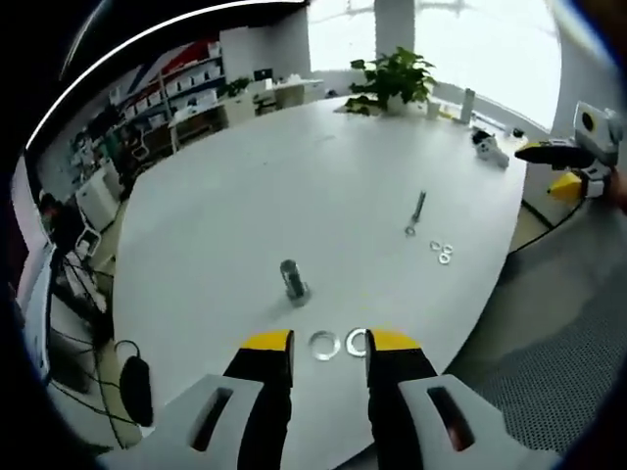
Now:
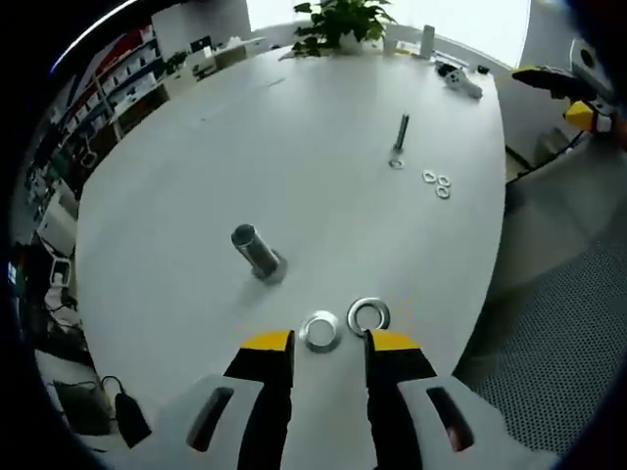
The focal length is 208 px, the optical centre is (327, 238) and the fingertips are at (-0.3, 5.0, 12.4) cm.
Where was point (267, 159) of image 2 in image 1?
[311, 210]
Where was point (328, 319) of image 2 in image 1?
[333, 338]
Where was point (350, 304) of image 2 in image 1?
[350, 330]
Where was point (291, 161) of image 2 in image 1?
[330, 216]
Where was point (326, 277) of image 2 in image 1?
[338, 309]
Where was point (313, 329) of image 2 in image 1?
[320, 343]
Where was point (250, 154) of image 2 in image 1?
[298, 203]
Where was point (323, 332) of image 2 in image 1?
[327, 347]
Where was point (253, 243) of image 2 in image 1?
[293, 273]
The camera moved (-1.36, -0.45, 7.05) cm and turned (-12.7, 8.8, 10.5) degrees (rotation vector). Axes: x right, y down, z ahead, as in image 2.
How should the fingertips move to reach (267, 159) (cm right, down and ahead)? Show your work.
In image 1: (311, 210)
Lens distortion: small
With the camera's turn undone = (311, 210) rotated by (12.7, -8.8, -10.5) degrees = (267, 166)
Parallax in y = 166 - 159 = 7 px, too small to triangulate
Depth by eye ≈ 26.4 cm
Right of the camera ≈ -8.2 cm
Down from the camera ≈ -11.0 cm
From the fingertips = (right, down, depth) - fingertips = (-8.2, -11.0, 26.4) - (-0.3, 5.0, 12.4) = (-7.9, -16.0, 14.0) cm
Between the fingers? no
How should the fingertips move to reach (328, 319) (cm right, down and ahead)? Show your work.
In image 1: (333, 338)
Lens distortion: too large to triangulate
Depth by eye ≈ 16.6 cm
Right of the camera ≈ 0.1 cm
Down from the camera ≈ 6.8 cm
From the fingertips = (right, down, depth) - fingertips = (0.1, 6.8, 16.6) - (-0.3, 5.0, 12.4) = (0.4, 1.8, 4.2) cm
Between the fingers? no
